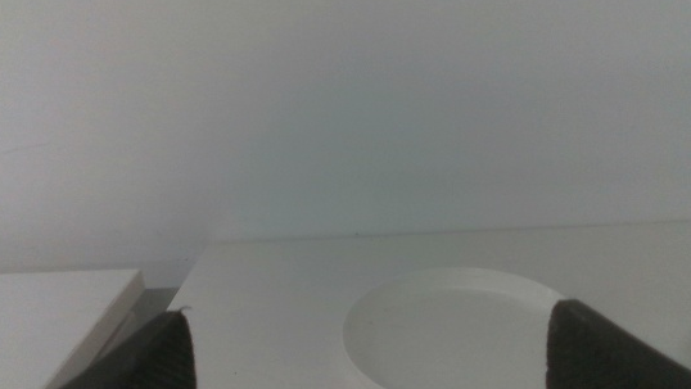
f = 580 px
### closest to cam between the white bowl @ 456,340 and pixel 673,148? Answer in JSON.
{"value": "white bowl @ 456,340"}

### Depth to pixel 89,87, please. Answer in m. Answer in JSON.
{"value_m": 0.606}

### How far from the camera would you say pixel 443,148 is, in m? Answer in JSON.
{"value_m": 0.615}

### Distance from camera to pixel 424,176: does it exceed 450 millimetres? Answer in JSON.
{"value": true}

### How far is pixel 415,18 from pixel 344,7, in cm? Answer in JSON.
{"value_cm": 7.0}

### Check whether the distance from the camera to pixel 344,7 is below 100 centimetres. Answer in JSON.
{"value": true}

